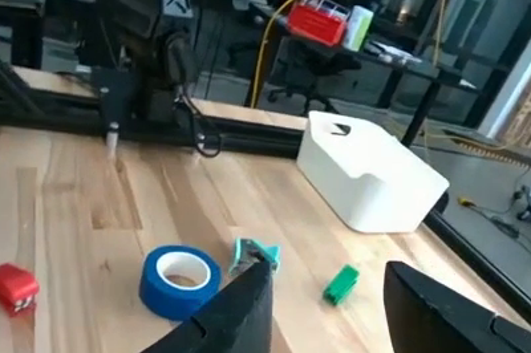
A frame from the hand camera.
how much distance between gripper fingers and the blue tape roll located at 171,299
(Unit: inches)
Close to 9.3 inches.
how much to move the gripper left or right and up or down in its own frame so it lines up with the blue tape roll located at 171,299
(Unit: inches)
Move the gripper 4.0 inches to the left and 4.8 inches down.
